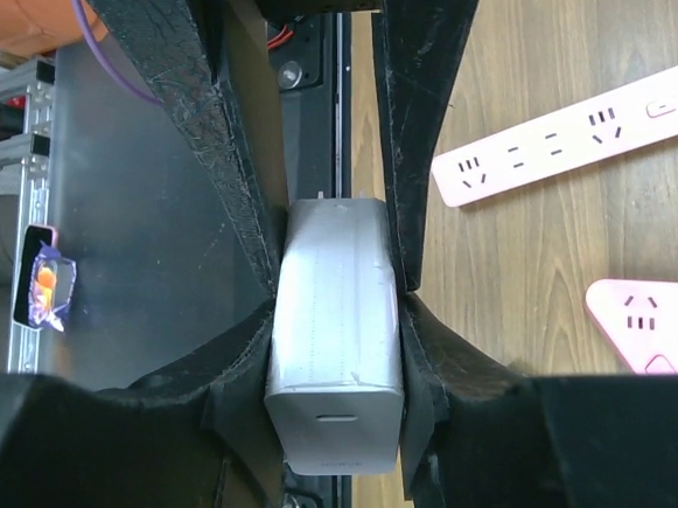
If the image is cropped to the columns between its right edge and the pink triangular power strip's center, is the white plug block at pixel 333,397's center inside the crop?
no
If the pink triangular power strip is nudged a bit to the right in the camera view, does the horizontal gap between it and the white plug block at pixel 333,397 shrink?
no
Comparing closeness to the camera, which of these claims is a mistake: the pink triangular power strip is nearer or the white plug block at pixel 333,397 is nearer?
the pink triangular power strip is nearer
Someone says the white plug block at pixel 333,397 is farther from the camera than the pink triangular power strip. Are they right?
no
